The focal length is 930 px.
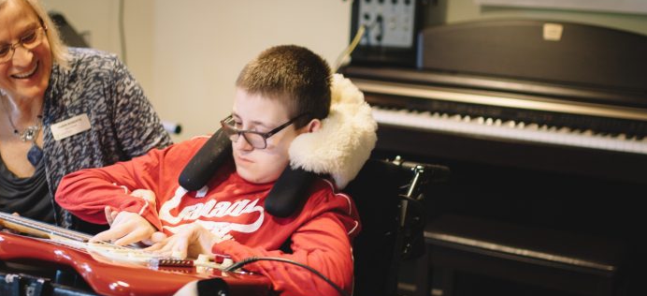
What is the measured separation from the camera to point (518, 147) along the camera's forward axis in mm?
2924

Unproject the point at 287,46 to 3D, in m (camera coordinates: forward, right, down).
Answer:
(1.70, -0.07, -0.19)

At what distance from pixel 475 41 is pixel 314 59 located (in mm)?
1655

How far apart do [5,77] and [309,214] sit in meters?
0.83

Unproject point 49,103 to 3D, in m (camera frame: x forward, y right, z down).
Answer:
(2.07, -0.62, -0.10)

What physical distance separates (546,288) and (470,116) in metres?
0.66

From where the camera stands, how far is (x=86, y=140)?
2.07m

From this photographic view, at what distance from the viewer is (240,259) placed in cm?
149

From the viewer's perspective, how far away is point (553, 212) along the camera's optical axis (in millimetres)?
3171

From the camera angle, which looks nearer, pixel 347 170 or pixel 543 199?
pixel 347 170

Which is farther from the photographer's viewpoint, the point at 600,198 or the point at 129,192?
the point at 600,198

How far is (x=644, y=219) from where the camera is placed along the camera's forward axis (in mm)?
3060

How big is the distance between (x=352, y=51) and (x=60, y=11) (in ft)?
4.34

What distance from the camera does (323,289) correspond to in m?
1.41

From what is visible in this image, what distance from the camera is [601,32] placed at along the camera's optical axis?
121 inches

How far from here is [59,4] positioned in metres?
3.92

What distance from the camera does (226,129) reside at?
1.67m

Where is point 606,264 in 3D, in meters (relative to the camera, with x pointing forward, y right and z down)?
(2.66, 0.79, 0.33)

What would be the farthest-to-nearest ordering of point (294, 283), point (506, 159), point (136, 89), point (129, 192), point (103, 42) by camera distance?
point (103, 42) → point (506, 159) → point (136, 89) → point (129, 192) → point (294, 283)

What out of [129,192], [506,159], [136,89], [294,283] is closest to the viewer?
[294,283]

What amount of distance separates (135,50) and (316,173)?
112 inches

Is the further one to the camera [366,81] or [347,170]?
[366,81]

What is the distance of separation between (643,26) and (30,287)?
8.18ft
